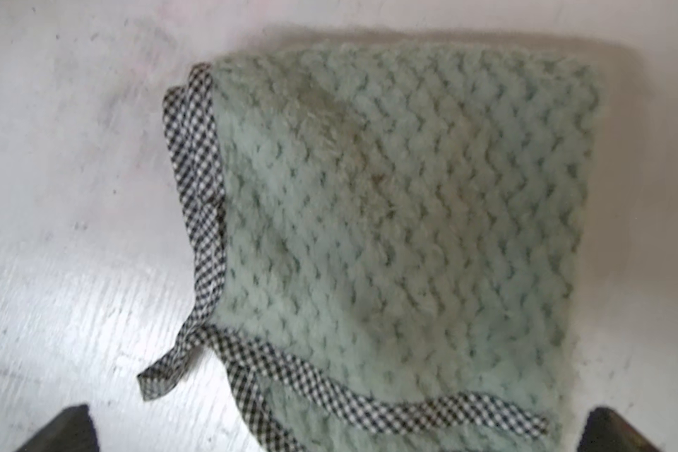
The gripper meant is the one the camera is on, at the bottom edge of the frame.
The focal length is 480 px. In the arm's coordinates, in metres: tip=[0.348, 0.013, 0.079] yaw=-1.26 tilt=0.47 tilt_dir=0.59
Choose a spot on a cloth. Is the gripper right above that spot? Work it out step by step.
Cloth: at (381, 171)
Going straight down, the gripper lands at: (353, 355)
Gap right in the image ≈ 0.008 m
Gap up in the image ≈ 0.051 m
Image right, in the arm's axes = (cos(yaw), sin(yaw)) = (cos(-1.26), sin(-1.26)) = (0.306, -0.952)
Image up, in the arm's axes = (-sin(yaw), cos(yaw)) = (0.952, 0.306)
Move = gap right × image right + gap up × image up = 0.008 × (0.306, -0.952) + 0.051 × (0.952, 0.306) = (0.051, 0.008) m
New position = tip + move = (0.348, 0.013) + (0.051, 0.008) = (0.399, 0.021) m
Distance to move = √(0.051² + 0.008²) = 0.052 m
Lined up (within 0.02 m)? 0.052 ≥ 0.02, so no
